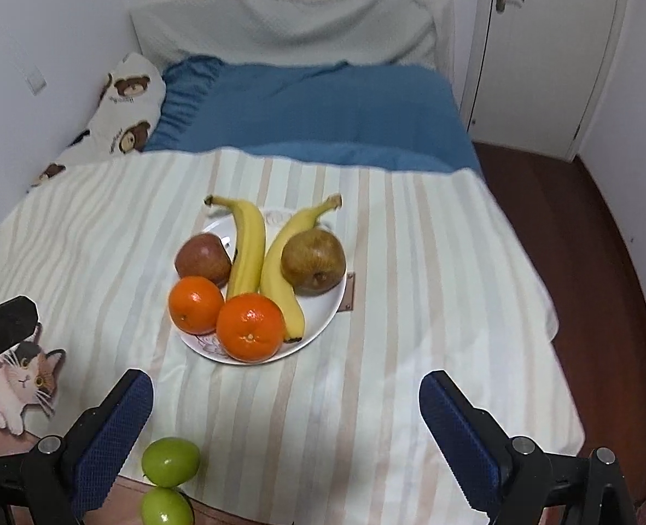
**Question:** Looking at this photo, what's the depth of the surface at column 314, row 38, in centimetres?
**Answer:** The depth is 127.6cm.

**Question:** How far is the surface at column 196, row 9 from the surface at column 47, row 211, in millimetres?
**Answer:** Roughly 1319mm.

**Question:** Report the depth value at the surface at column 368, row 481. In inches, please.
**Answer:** Looks like 10.0in.

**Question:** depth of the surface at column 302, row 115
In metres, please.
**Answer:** It's 1.098m away.

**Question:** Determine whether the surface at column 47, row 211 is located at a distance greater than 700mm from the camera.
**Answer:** No.

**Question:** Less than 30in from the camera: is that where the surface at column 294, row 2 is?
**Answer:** No.

